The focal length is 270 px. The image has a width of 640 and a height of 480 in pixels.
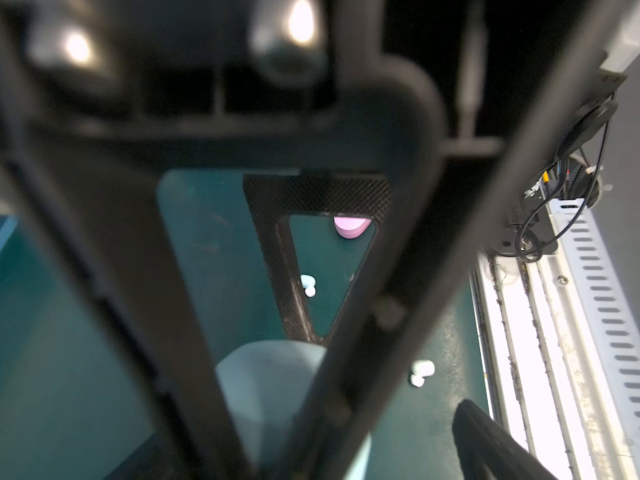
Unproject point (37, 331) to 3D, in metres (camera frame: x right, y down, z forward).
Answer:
(-0.372, 0.112, 0.344)

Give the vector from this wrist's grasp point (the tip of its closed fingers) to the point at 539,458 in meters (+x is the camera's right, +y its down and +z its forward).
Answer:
(0.190, 0.119, 0.128)

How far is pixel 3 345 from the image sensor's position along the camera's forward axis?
0.340 meters

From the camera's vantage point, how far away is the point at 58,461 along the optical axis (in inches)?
10.39

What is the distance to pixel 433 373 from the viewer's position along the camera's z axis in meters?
0.261

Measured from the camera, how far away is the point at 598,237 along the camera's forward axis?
30.8 cm

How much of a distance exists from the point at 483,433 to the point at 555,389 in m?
0.244

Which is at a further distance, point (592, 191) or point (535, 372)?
point (592, 191)

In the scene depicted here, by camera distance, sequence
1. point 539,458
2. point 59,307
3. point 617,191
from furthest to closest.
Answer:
1. point 59,307
2. point 617,191
3. point 539,458

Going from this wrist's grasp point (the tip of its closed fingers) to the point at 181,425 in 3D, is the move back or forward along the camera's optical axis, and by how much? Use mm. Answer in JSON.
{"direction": "back", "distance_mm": 36}

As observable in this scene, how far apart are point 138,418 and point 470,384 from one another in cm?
34.6

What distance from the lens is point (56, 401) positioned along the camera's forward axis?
295 mm

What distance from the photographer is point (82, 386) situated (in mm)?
300

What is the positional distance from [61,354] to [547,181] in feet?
2.066

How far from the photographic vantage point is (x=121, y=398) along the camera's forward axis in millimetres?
288

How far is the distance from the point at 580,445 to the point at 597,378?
2.38 inches

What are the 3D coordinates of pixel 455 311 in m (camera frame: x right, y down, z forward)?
(0.147, 0.074, 0.289)

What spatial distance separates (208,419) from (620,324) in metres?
0.384

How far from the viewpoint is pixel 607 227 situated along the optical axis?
1.024 ft

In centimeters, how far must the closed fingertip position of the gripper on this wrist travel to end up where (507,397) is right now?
24.7

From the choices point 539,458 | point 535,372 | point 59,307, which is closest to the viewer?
point 539,458

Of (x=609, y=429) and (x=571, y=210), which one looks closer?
(x=609, y=429)

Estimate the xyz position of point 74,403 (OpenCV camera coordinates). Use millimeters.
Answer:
(-280, 173, 292)

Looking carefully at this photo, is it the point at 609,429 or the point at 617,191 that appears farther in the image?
the point at 617,191

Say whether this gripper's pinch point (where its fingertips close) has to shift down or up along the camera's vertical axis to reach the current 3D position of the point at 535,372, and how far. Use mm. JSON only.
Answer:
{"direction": "down", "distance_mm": 62}

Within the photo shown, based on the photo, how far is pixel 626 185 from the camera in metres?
0.334
